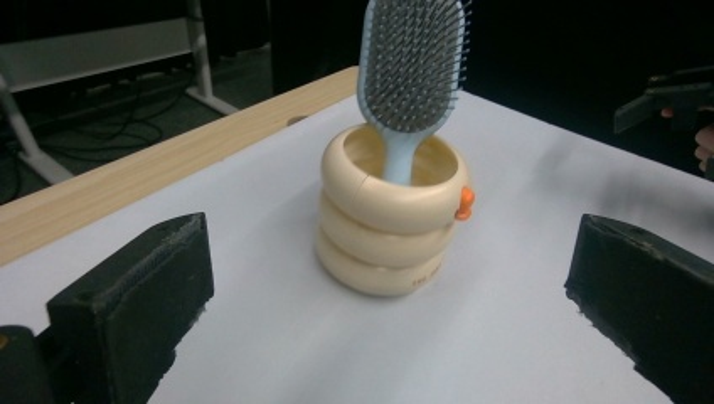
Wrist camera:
By how much does the camera's distance to pixel (142, 24) exceed its distance to pixel (184, 371)?
~1257 mm
Verify: pixel (302, 47) has smaller depth from the camera than pixel (91, 246).
no
Determine the distance from pixel (359, 265) to pixel (657, 356).
~193 mm
Depth estimate for pixel (14, 148), please.
~1329 mm
Along the viewing direction, how far away is pixel (657, 356)?
~69 mm
